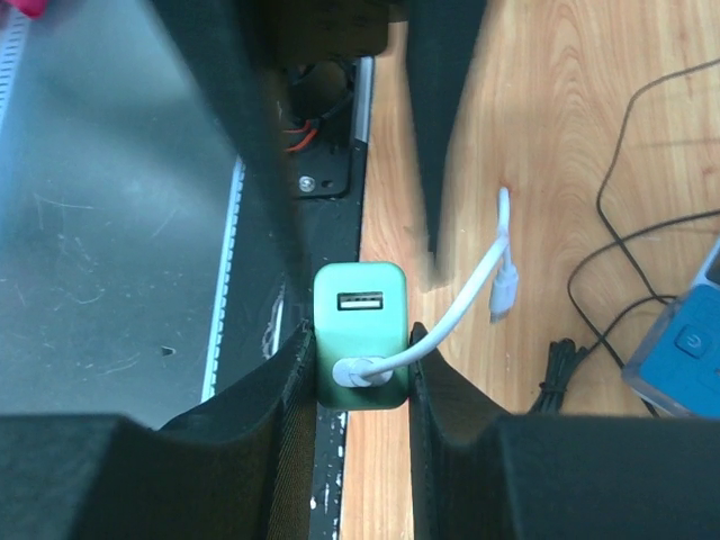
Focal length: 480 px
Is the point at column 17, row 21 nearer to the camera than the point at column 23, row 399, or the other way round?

point at column 23, row 399

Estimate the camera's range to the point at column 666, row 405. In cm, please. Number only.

24.9

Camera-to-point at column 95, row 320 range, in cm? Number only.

47.3

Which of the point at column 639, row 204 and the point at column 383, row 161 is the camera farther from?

point at column 383, row 161

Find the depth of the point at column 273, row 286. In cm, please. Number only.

41.5

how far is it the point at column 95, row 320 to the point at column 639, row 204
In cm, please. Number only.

48.2

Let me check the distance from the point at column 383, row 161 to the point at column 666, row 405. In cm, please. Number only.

27.6

